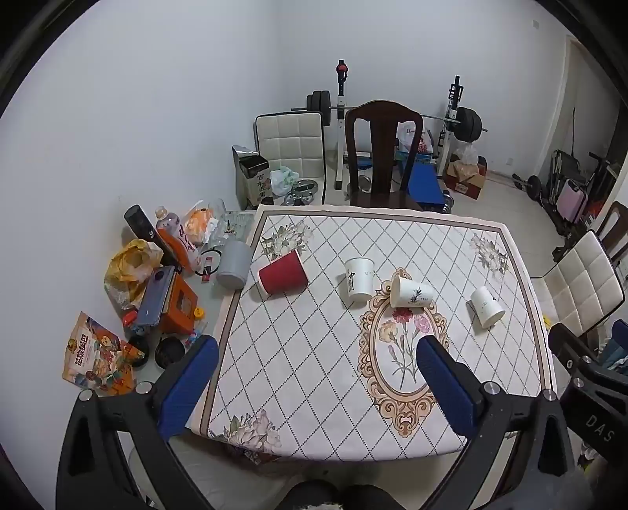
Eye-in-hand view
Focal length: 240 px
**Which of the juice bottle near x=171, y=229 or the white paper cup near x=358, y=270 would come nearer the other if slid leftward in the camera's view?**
the white paper cup

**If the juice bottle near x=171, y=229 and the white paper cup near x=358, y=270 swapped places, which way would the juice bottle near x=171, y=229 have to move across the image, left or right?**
right

